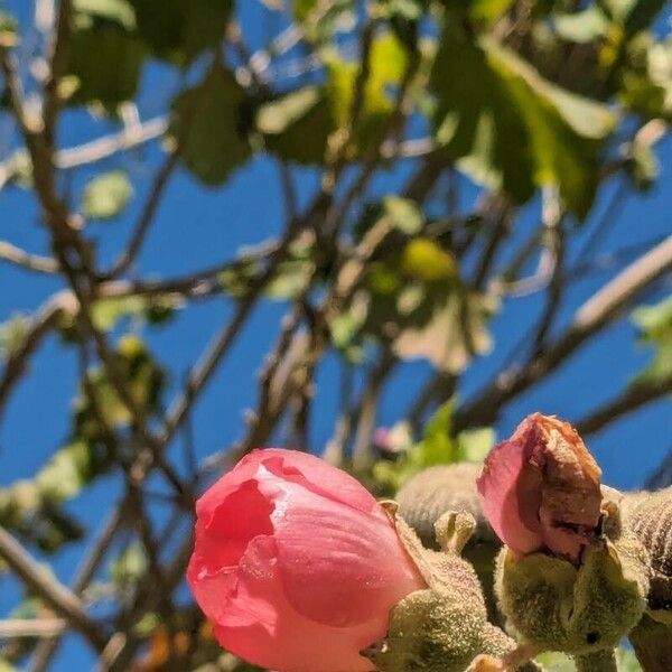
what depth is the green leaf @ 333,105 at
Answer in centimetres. 50.9 centimetres
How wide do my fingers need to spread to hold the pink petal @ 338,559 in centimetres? 1.9 centimetres
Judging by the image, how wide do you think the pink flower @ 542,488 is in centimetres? 1.2 centimetres
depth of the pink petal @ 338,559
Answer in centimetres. 19.0 centimetres
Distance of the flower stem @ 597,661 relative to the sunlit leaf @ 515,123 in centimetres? 24.6 centimetres
